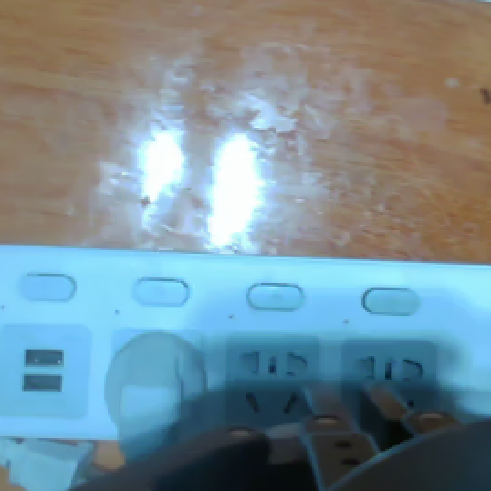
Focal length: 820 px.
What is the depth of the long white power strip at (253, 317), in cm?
30.7
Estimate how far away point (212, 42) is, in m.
0.354
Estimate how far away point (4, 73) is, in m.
0.348
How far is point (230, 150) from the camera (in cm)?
35.1
